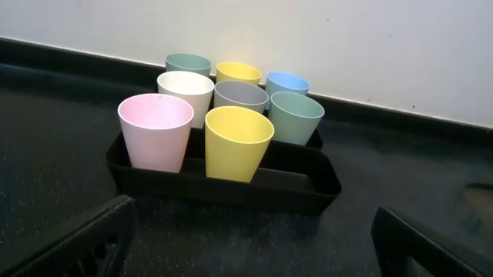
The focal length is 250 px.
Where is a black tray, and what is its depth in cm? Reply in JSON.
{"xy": [300, 174], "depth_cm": 36.1}
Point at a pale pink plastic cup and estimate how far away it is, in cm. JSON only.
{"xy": [156, 115], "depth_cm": 29.6}
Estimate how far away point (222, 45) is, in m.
0.47
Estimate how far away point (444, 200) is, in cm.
38.7
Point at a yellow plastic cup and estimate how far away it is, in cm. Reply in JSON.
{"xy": [239, 128], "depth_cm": 31.1}
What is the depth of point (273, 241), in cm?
26.2
